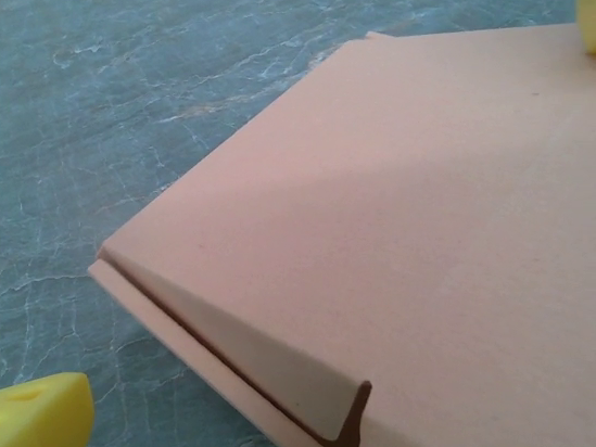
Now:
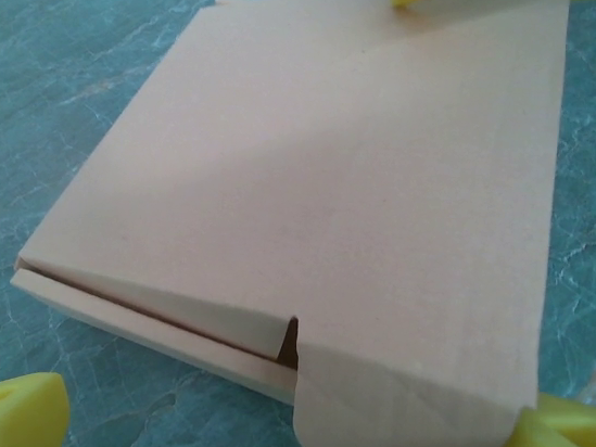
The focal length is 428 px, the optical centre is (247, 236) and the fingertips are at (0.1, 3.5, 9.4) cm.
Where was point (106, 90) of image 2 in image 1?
[207, 114]
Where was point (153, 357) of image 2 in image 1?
[213, 407]
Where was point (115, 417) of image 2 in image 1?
out of view
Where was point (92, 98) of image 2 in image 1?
[192, 119]
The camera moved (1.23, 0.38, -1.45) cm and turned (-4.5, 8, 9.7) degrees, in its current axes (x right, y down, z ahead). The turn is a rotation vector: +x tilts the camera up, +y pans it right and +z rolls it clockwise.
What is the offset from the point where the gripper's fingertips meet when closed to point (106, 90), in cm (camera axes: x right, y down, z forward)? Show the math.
Match in image 1: (207, 114)
Lens distortion: small
Corrected for the turn = (207, 114) rotated by (4.5, -8, -9.7) degrees = (120, 87)
Parallax in x = 120 − 106 = 14 px
Pixels from centre = 120 − 247 = -127 px
Depth = (focal length × move right − pixels from centre × move ahead) ÷ parallax = (428 × 1.23 − (-127) × (-1.45)) ÷ 14 = (526.44 − 184.15) ÷ 14 = 342.29 ÷ 14 = 24.4 cm
Right of the camera = (x − centre x) × depth ÷ focal length = (106 − 247) × 24.4 ÷ 428 = -8.0 cm
Down from the camera = (y − centre y) × depth ÷ focal length = (90 − 236) × 24.4 ÷ 428 = -8.3 cm
Offset = (right, down, depth) − fingertips = (-8.0, -8.3, 24.4) − (0.1, 3.5, 9.4) = (-8.1, -11.8, 15.0) cm
Between the fingers? no
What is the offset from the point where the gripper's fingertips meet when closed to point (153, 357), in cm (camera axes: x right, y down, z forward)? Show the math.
Match in image 1: (213, 407)
Lens distortion: small
Corrected for the turn = (213, 407) rotated by (4.5, -8, -9.7) degrees = (180, 380)
Parallax in x = 180 − 153 = 27 px
Pixels from centre = 180 − 247 = -67 px
Depth = (focal length × move right − pixels from centre × move ahead) ÷ parallax = (428 × 1.23 − (-67) × (-1.45)) ÷ 27 = (526.44 − 97.15) ÷ 27 = 429.29 ÷ 27 = 15.9 cm
Right of the camera = (x − centre x) × depth ÷ focal length = (153 − 247) × 15.9 ÷ 428 = -3.5 cm
Down from the camera = (y − centre y) × depth ÷ focal length = (357 − 236) × 15.9 ÷ 428 = 4.5 cm
Offset = (right, down, depth) − fingertips = (-3.5, 4.5, 15.9) − (0.1, 3.5, 9.4) = (-3.6, 1.0, 6.5) cm
Between the fingers? no
